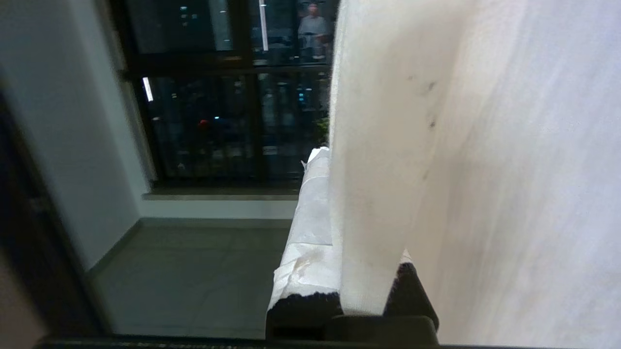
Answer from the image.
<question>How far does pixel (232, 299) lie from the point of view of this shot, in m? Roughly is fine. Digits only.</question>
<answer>1.67</answer>
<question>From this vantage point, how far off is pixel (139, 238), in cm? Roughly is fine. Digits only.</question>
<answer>217</answer>
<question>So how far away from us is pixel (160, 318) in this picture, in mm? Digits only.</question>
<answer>1598</answer>
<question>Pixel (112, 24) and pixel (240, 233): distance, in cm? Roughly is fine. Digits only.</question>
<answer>151</answer>
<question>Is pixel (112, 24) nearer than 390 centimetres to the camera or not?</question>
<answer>yes</answer>
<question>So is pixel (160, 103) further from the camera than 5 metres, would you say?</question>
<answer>no</answer>
